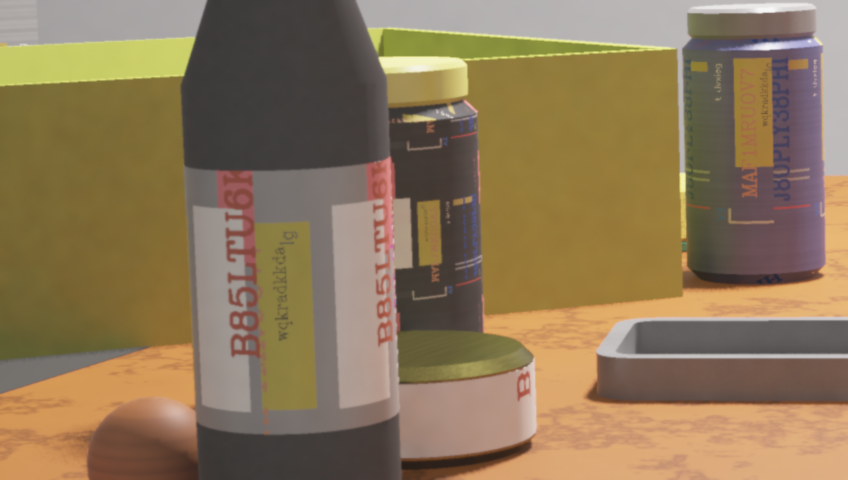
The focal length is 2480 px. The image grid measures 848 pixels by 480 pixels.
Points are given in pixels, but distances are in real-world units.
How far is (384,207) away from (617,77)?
0.47 m

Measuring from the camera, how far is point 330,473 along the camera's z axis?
2.312 ft

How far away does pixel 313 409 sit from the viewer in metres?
0.70

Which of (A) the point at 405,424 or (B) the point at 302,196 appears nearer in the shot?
(B) the point at 302,196

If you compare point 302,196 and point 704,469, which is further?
point 704,469

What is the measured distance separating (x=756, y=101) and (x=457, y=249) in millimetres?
331

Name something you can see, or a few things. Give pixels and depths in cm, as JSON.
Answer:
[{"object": "jar", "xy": [754, 143], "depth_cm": 121.4}]

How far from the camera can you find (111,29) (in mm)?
4107

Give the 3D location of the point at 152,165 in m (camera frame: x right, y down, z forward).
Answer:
(-0.120, -0.033, 1.095)

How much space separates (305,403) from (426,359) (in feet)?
0.48

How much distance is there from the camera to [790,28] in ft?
3.98

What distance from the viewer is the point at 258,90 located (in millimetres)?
690

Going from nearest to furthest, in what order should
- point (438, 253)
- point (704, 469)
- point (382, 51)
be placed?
point (704, 469) → point (438, 253) → point (382, 51)

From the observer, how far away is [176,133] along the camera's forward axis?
3.601 feet

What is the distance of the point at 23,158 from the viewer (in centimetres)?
107.4

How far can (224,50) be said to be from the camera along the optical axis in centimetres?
69.6

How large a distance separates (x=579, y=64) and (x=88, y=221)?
245mm

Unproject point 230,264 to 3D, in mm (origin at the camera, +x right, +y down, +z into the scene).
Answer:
(-55, 7, 700)
